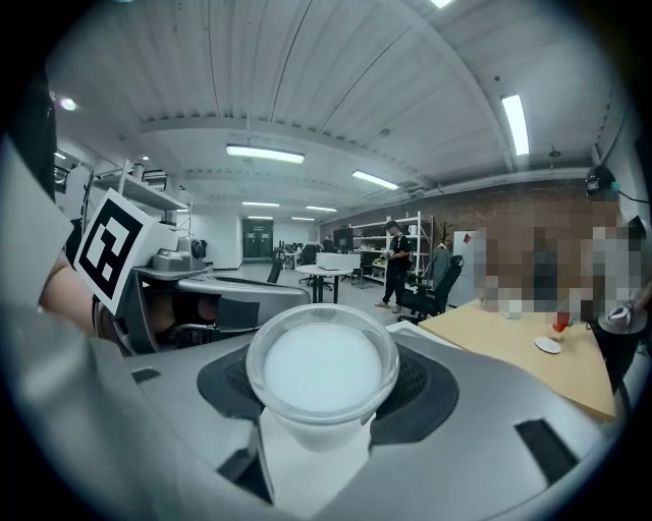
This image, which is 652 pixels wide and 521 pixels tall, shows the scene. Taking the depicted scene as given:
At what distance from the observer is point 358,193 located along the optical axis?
4.48 m

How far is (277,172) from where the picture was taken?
3319 millimetres

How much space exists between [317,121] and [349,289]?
3574 mm

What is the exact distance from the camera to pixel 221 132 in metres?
1.57

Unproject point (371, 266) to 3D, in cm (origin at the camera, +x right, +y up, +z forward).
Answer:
(123.3, -27.2, 414.0)

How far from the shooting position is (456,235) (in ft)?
7.92

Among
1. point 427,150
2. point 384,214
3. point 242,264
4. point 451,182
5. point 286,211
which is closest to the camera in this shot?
point 427,150

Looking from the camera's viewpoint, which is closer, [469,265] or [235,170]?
[469,265]

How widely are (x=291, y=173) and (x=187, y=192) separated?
11.472 ft

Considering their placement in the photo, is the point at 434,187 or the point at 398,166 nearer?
the point at 398,166

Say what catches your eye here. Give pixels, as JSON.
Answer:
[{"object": "cup", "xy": [322, 371]}]

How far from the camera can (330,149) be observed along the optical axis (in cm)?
210.9

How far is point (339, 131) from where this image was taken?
1.92 meters

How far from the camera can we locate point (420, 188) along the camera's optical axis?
3291 mm

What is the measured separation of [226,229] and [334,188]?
4.72 meters

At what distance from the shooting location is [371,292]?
144.63 inches

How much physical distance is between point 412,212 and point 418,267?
1719 millimetres

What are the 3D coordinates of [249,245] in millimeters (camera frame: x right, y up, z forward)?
(-3379, 458, 6319)
